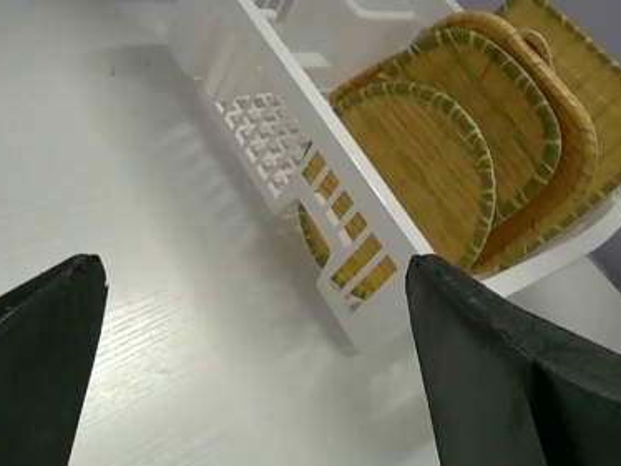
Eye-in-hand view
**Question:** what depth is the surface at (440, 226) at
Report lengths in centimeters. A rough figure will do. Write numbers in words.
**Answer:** fifty centimetres

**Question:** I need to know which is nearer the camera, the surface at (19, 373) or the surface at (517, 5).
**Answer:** the surface at (19, 373)

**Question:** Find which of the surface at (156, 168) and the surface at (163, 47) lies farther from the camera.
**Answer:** the surface at (163, 47)

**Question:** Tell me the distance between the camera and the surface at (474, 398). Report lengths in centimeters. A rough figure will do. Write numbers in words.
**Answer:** eleven centimetres

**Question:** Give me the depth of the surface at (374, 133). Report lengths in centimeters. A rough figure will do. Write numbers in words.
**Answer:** fifty-four centimetres

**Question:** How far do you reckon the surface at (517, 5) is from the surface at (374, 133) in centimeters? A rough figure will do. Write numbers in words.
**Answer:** twenty-four centimetres

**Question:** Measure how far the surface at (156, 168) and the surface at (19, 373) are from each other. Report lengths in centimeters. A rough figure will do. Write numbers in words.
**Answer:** forty-six centimetres

